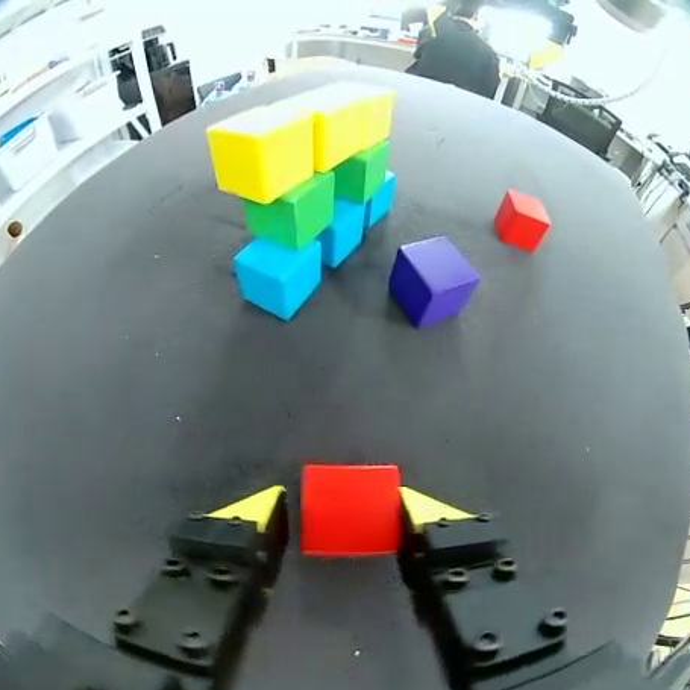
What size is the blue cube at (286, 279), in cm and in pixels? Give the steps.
Physical size ≈ 4.1 cm
Edge pixels: (236, 278), (318, 280)
Size in the image = √((318 - 236)² + (280 - 278)²) = 82 px
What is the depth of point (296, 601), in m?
0.102
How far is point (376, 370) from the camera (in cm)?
14.7
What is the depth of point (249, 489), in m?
0.121
